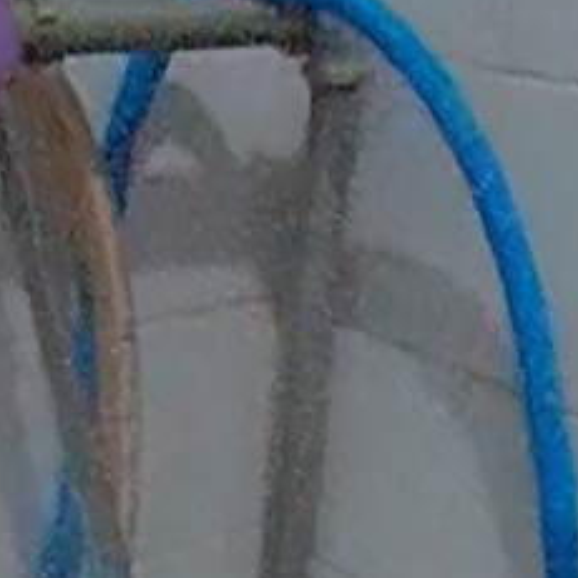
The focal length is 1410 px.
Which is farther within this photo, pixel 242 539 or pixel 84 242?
pixel 242 539

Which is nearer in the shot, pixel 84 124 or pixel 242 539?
pixel 84 124

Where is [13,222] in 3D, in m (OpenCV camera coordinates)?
(-0.137, -0.033, 0.701)

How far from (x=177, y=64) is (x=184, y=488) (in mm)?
270

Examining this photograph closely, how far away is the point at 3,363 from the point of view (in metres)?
0.753

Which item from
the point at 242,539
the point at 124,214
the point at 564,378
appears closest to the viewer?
the point at 564,378

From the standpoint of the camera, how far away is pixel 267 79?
0.749 m

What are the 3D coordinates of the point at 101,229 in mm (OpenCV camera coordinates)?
(-97, -31, 733)

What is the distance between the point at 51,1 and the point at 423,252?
233mm

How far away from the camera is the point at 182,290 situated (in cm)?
78.4

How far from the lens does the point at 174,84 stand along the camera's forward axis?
72.1 centimetres

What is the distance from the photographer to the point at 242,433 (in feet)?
2.824

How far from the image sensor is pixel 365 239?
0.779 meters

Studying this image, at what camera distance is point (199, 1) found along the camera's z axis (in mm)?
707

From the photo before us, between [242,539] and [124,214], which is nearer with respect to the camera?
[124,214]

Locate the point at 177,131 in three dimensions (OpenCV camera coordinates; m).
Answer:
(-0.058, -0.080, 0.735)

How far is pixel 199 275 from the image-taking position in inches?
30.99

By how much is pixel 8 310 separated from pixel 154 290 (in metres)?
0.083

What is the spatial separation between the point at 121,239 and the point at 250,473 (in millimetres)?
203

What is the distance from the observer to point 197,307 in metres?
0.797

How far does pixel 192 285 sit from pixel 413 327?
0.124m

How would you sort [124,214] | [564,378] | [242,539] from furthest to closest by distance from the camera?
[242,539]
[124,214]
[564,378]

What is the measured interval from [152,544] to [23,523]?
0.353ft
